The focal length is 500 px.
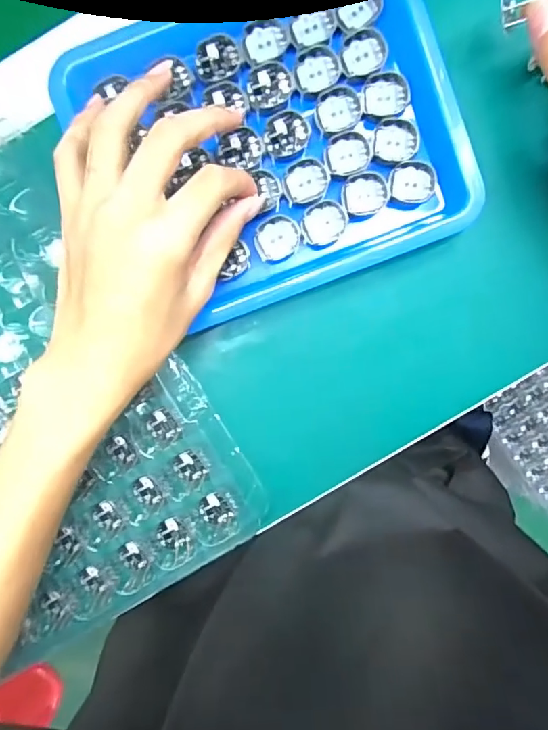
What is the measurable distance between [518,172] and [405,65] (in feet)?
0.32

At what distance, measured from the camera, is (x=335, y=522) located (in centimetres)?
34.7

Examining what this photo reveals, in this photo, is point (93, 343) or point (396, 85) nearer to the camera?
point (93, 343)

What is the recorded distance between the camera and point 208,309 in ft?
1.02

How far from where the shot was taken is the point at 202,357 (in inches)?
12.83

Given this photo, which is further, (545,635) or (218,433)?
(218,433)

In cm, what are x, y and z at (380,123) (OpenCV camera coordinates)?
(6.5, -14.8, 30.6)

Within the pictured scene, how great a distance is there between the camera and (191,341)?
1.067ft

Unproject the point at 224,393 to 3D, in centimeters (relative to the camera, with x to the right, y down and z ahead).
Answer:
(-3.2, 1.8, 32.7)

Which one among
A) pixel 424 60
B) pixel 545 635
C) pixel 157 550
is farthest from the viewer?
pixel 157 550

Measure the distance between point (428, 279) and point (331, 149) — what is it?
10.2 cm

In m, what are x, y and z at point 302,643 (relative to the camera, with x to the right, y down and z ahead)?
(0.014, 0.132, 0.237)

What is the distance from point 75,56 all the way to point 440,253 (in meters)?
0.25

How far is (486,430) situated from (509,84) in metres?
0.27

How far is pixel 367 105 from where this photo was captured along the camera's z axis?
30.6 cm

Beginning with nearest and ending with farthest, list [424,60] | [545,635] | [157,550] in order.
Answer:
[545,635]
[424,60]
[157,550]

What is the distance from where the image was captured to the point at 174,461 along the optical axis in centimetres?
32.4

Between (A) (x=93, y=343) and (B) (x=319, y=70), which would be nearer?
(A) (x=93, y=343)

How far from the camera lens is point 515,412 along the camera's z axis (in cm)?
71.4

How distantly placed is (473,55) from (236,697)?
14.88 inches

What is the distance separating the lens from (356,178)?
0.31 meters

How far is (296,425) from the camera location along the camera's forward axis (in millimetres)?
337

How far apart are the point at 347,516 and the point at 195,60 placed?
0.31 meters
